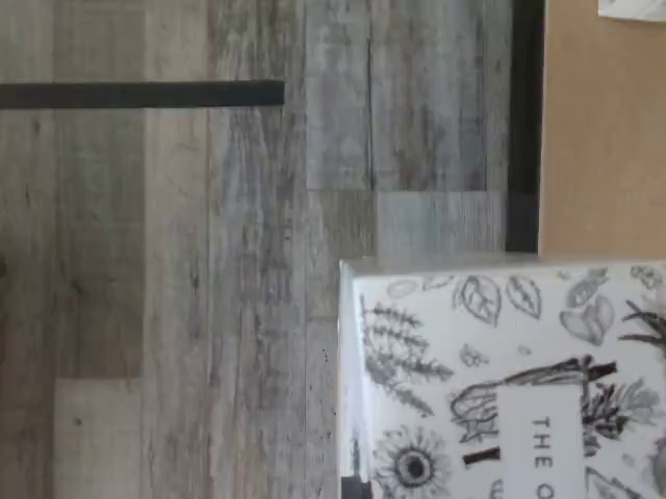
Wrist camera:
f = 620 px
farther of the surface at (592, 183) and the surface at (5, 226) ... surface at (5, 226)
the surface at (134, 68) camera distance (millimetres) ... 462
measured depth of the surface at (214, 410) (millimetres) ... 465
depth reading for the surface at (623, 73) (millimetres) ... 394
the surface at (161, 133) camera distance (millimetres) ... 463
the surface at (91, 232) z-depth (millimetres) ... 463
